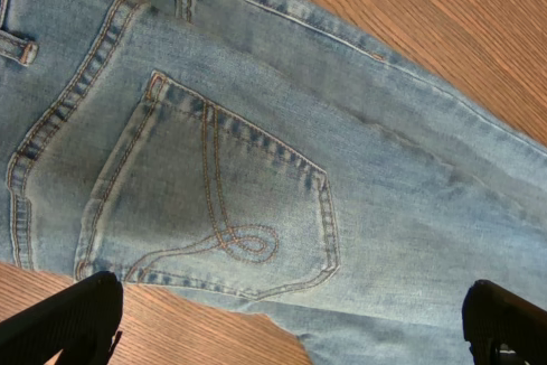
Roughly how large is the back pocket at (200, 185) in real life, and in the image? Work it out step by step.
Real span ≈ 17.2 cm
Opposite edges: (98, 171), (334, 205)
Apparent span = √((334 - 98)² + (205 - 171)²) = 238 px
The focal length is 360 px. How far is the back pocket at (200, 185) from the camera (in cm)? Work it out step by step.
Distance from the camera = focal length × real span / apparent span = 360 × 17.2 / 238 = 26.0 cm
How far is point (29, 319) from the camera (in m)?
0.067
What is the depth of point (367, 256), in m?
0.305
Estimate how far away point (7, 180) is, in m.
0.233
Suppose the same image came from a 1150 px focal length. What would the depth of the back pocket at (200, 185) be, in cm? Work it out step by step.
Distance from the camera = focal length × real span / apparent span = 1150 × 17.2 / 238 = 83.1 cm
